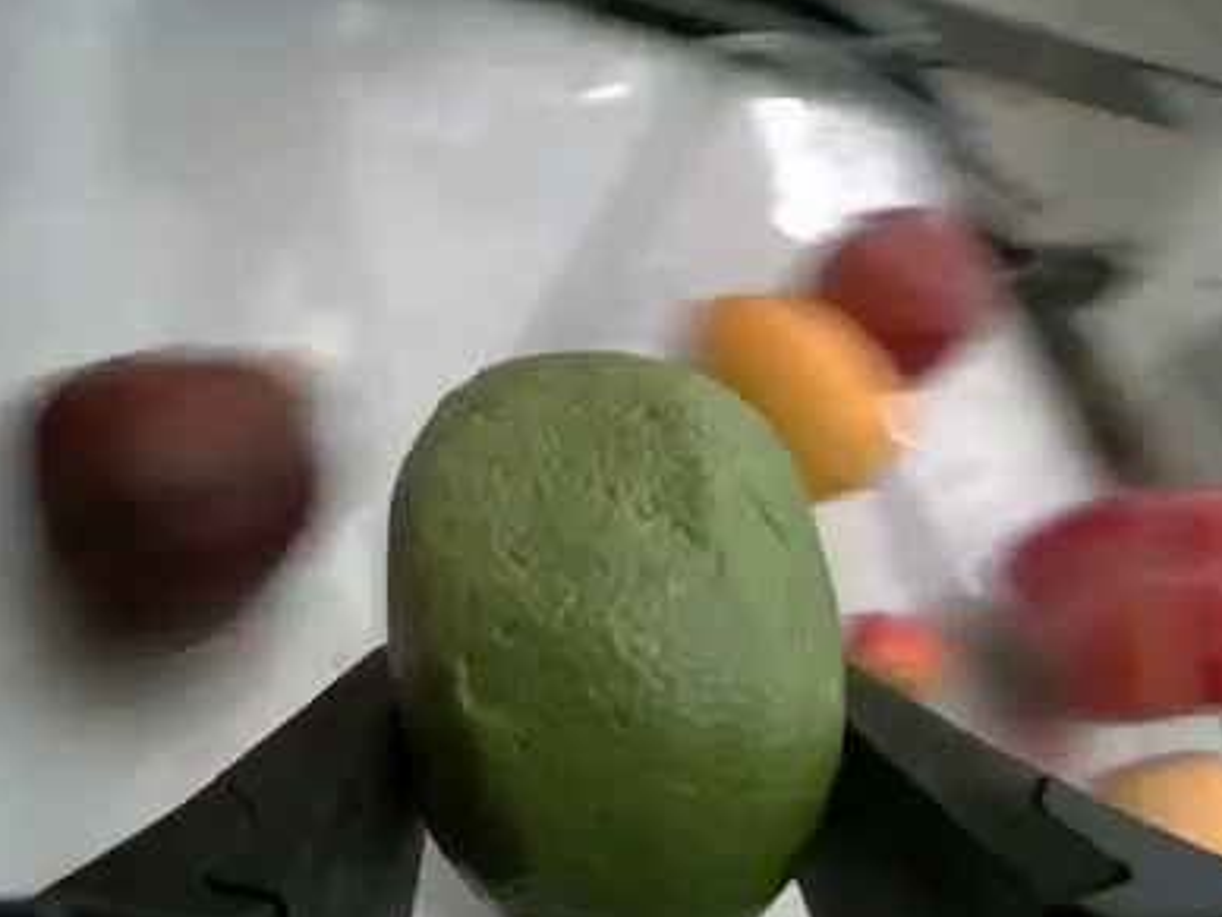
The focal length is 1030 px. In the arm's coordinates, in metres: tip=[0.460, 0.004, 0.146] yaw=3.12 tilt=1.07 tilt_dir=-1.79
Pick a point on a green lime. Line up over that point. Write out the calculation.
Green lime: at (618, 647)
Spot straight below the gripper: (599, 693)
Error right in the image ~ -0.012 m
Error up in the image ~ -0.014 m (as if seen from straight overhead; perspective puts the point's pixel above the landing spot)
Image right, in the arm's axes = (cos(yaw), sin(yaw)) = (cos(3.12), sin(3.12)) = (-1.000, 0.022)
Image up, in the arm's axes = (-sin(yaw), cos(yaw)) = (-0.022, -1.000)
Move = error right * image right + error up * image up = -0.012 * (-1.000, 0.022) + (-0.014) * (-0.022, -1.000) = (0.012, 0.014) m
Target = tip + move = (0.460, 0.004) + (0.012, 0.014) = (0.472, 0.018) m
Length of the move = sqrt(0.012**2 + 0.014**2) = 0.018 m
Already lined up (within 0.02 m)? 0.018 < 0.02, so yes
